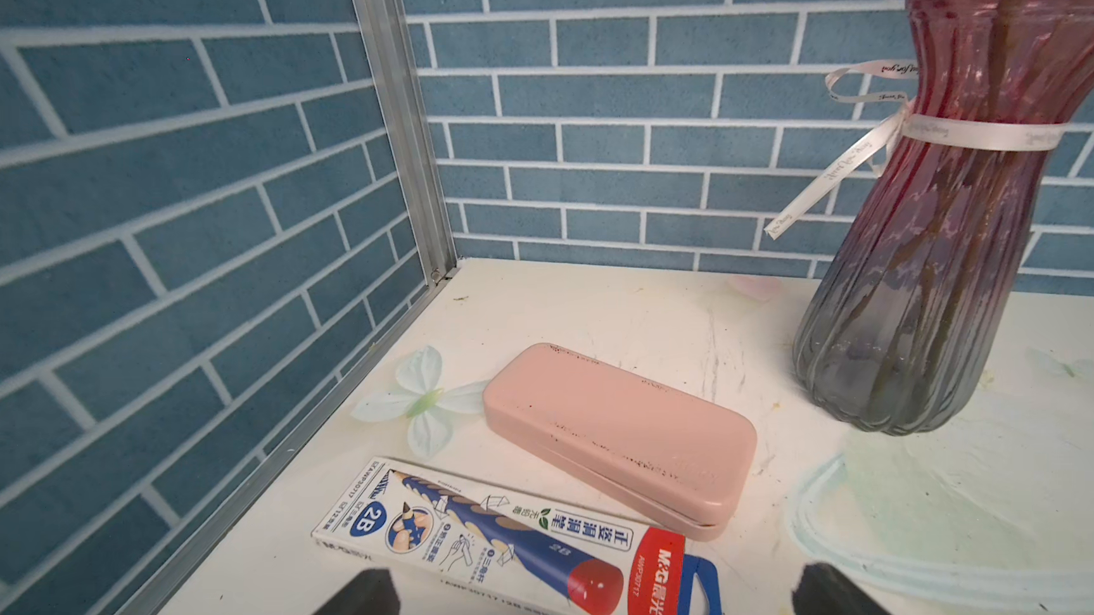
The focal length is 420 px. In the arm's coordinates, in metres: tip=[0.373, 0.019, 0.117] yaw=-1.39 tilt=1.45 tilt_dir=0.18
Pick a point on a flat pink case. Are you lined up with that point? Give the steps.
Flat pink case: at (619, 429)
Going straight down, the gripper lands: below the picture
Error right in the picture ≈ 0.015 m
Error up in the picture ≈ 0.120 m
Picture right, in the arm's axes = (cos(yaw), sin(yaw)) = (cos(-1.39), sin(-1.39)) = (0.180, -0.984)
Picture up, in the arm's axes = (-sin(yaw), cos(yaw)) = (0.984, 0.180)
Move = error right × picture right + error up × picture up = 0.015 × (0.180, -0.984) + 0.120 × (0.984, 0.180) = (0.121, 0.007) m
Target = tip + move = (0.373, 0.019) + (0.121, 0.007) = (0.494, 0.026) m
Distance to move = √(0.121² + 0.007²) = 0.121 m
Lined up (within 0.02 m)? 0.121 ≥ 0.02, so no
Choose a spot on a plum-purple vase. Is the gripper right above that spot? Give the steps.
Plum-purple vase: at (955, 239)
Going straight down, the gripper lands: below the picture
Error right in the picture ≈ 0.175 m
Error up in the picture ≈ 0.142 m
Picture right, in the arm's axes = (cos(yaw), sin(yaw)) = (cos(-1.39), sin(-1.39)) = (0.180, -0.984)
Picture up, in the arm's axes = (-sin(yaw), cos(yaw)) = (0.984, 0.180)
Move = error right × picture right + error up × picture up = 0.175 × (0.180, -0.984) + 0.142 × (0.984, 0.180) = (0.171, -0.147) m
Target = tip + move = (0.373, 0.019) + (0.171, -0.147) = (0.544, -0.128) m
Distance to move = √(0.171² + (-0.147)²) = 0.225 m
Lined up (within 0.02 m)? 0.225 ≥ 0.02, so no
